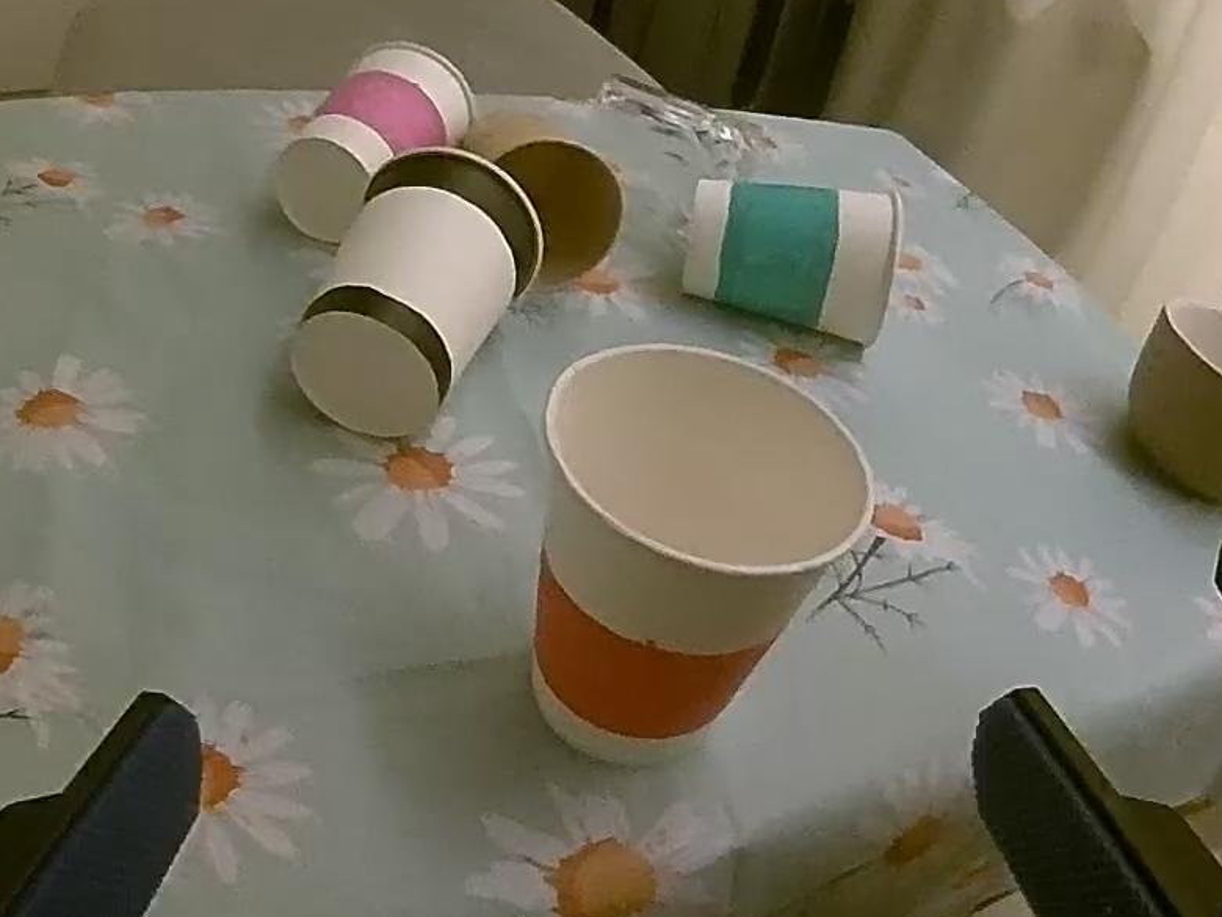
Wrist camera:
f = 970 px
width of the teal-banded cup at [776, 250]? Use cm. 6.0 centimeters
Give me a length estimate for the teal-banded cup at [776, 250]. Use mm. 91 millimeters
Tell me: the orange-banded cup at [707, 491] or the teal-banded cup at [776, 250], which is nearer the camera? the orange-banded cup
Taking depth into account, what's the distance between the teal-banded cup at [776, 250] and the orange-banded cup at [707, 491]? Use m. 0.212 meters
